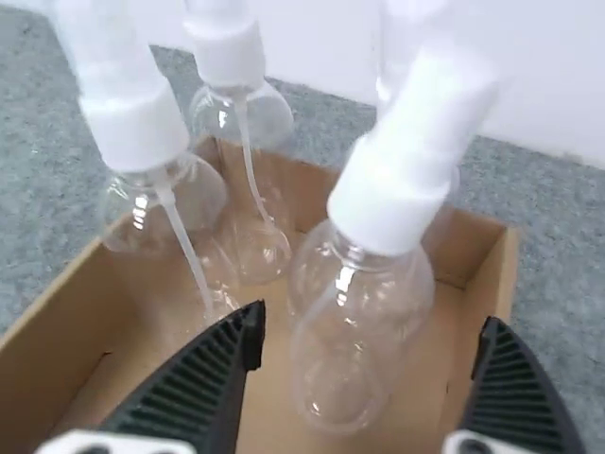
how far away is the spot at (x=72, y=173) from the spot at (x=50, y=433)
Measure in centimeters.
19.1 cm
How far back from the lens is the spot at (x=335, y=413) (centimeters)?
20.3 cm
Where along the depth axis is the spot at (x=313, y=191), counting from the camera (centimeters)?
25.0 cm
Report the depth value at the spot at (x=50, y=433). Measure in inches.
7.7 in
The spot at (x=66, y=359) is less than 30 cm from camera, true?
Yes
